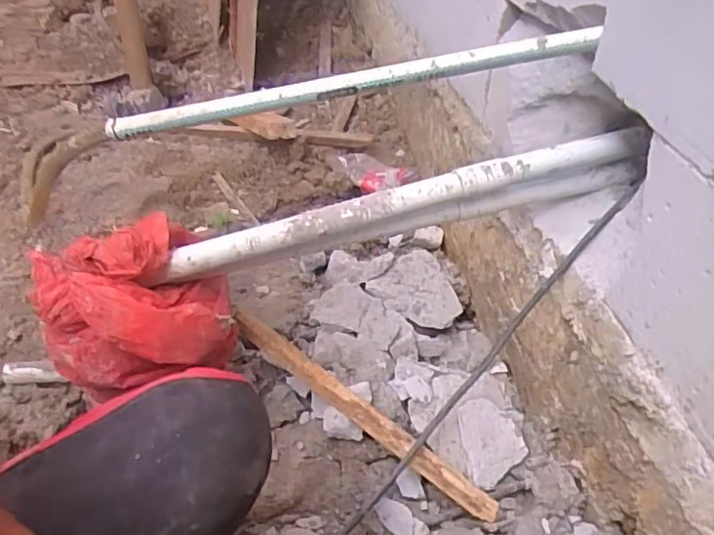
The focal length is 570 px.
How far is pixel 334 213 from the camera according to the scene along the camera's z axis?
24.60 inches

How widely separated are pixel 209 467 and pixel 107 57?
1794mm

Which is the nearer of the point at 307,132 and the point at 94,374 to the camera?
the point at 94,374

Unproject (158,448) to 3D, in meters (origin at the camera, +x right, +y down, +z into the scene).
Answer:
(-0.133, 0.122, 0.383)

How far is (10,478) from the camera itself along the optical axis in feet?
1.36

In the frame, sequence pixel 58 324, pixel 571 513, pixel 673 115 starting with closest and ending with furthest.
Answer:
pixel 673 115, pixel 58 324, pixel 571 513

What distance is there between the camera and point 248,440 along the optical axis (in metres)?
0.41

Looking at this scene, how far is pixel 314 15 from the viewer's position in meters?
1.82

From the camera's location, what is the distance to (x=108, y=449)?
1.293 feet

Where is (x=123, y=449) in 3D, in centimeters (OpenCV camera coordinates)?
(-16.0, 12.4, 39.0)

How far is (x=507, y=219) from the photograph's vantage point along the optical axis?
79.3cm

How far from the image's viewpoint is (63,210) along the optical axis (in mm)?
1059

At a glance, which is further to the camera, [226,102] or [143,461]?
[226,102]

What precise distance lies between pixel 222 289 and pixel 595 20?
0.50 metres

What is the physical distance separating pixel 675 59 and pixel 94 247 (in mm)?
561

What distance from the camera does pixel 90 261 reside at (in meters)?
0.56

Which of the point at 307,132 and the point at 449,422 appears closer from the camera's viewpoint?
the point at 449,422

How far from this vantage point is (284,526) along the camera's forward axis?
0.67 metres

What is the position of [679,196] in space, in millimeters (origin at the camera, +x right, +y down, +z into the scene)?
(283, -62, 501)

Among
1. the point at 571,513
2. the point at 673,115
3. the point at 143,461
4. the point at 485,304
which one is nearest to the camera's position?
the point at 143,461

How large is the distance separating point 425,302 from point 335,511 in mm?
322

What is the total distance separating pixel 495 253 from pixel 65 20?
1819 millimetres

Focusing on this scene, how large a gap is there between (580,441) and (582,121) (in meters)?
0.39
